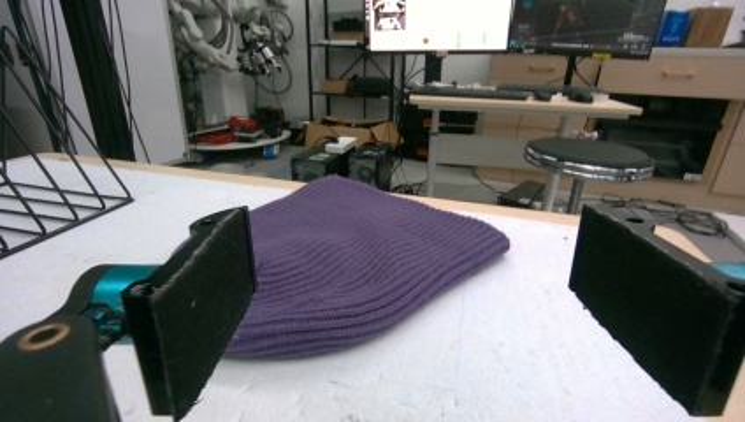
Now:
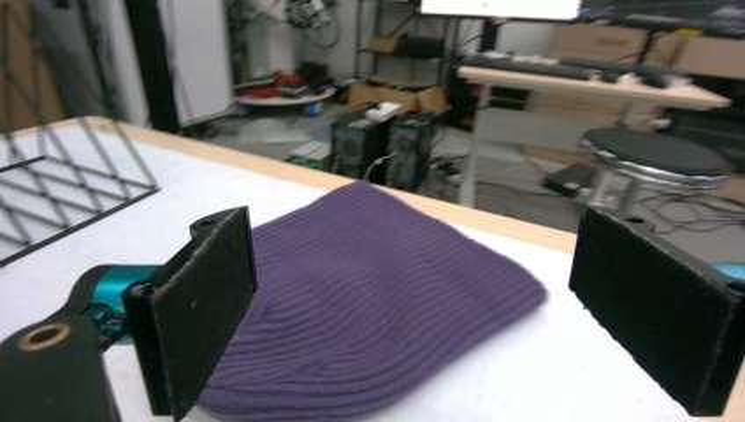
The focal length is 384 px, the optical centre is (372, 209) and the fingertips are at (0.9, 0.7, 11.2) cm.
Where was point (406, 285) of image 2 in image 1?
[385, 241]
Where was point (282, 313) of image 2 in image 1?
[274, 269]
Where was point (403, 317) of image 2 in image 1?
[385, 263]
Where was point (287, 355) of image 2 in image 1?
[283, 300]
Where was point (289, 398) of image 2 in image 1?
[292, 323]
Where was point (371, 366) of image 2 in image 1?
[363, 297]
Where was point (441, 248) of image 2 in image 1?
[413, 217]
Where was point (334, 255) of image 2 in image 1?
[316, 229]
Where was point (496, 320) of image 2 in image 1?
[468, 261]
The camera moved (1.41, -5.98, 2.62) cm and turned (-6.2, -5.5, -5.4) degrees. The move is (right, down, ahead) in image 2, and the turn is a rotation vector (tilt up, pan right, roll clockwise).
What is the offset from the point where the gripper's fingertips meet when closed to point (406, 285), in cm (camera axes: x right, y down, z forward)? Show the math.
Match in image 1: (385, 241)
Lens distortion: small
Corrected for the turn = (385, 241) rotated by (6.2, 5.5, 5.4) degrees = (421, 202)
Shift in y = 202 - 285 = -83 px
Pixels from centre = 202 - 209 = -7 px
Depth = (focal length × move down - pixels from centre × move ahead) / shift = (384 × (-5.98) - (-7) × 2.62) / (-83) = (-2296.32 - (-18.34)) / (-83) = -2277.98 / (-83) = 27.4 cm
Right of the camera = (x - centre x) × depth / focal length = (406 - 372) × 27.4 / 384 = 2.4 cm
Down from the camera = (y - centre y) × depth / focal length = (285 - 209) × 27.4 / 384 = 5.4 cm
Offset = (right, down, depth) - fingertips = (2.4, 5.4, 27.4) - (0.9, 0.7, 11.2) = (1.5, 4.7, 16.2) cm
Between the fingers? no
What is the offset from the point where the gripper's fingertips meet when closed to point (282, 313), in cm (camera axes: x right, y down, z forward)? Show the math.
Match in image 1: (274, 269)
Lens distortion: small
Corrected for the turn = (274, 269) rotated by (6.2, 5.5, 5.4) degrees = (310, 219)
Shift in y = 219 - 313 = -94 px
Pixels from centre = 219 - 209 = 10 px
Depth = (focal length × move down - pixels from centre × move ahead) / shift = (384 × (-5.98) - 10 × 2.62) / (-94) = (-2296.32 - 26.2) / (-94) = -2322.52 / (-94) = 24.7 cm
Right of the camera = (x - centre x) × depth / focal length = (282 - 372) × 24.7 / 384 = -5.8 cm
Down from the camera = (y - centre y) × depth / focal length = (313 - 209) × 24.7 / 384 = 6.7 cm
Offset = (right, down, depth) - fingertips = (-5.8, 6.7, 24.7) - (0.9, 0.7, 11.2) = (-6.7, 6.0, 13.5) cm
Between the fingers? no
